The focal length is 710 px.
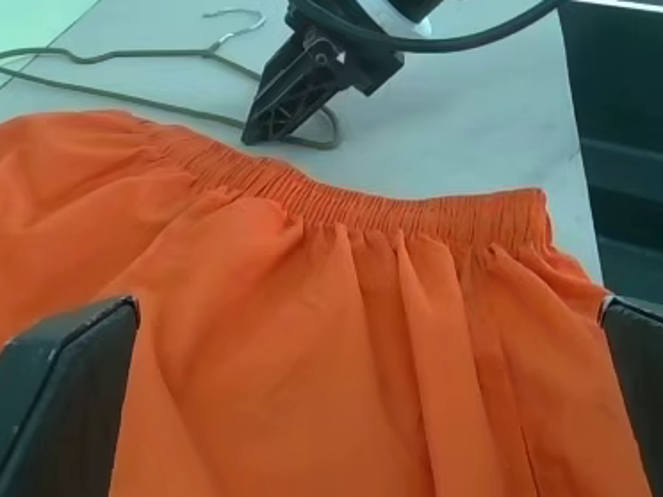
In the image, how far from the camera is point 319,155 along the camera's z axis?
407mm

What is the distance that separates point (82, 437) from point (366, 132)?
36.2 cm

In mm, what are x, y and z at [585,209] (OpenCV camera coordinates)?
(126, -19, 354)

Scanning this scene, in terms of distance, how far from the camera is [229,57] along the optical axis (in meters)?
0.517

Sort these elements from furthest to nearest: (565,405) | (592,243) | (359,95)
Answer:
(359,95), (592,243), (565,405)

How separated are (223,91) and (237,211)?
0.168 meters

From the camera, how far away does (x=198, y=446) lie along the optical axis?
22.5cm

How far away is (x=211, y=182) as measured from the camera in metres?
0.359

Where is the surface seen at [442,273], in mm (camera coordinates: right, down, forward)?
(45, 10, 288)

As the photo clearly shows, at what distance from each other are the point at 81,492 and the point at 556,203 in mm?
322

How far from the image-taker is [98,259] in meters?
0.311

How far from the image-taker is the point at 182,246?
312 millimetres

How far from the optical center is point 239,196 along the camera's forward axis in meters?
0.348

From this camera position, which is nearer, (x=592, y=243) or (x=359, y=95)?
(x=592, y=243)

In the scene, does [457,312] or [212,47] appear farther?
[212,47]

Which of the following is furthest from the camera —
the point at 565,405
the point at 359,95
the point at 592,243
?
the point at 359,95

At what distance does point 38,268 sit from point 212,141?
124 mm

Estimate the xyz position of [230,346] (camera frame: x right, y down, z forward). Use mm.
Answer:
(-38, 37, 264)

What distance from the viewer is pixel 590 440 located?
0.220 meters

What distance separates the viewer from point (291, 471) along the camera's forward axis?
0.718 feet

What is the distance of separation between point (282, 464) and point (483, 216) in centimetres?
15.5

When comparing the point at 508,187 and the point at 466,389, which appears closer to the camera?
the point at 466,389

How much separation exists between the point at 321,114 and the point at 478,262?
184mm
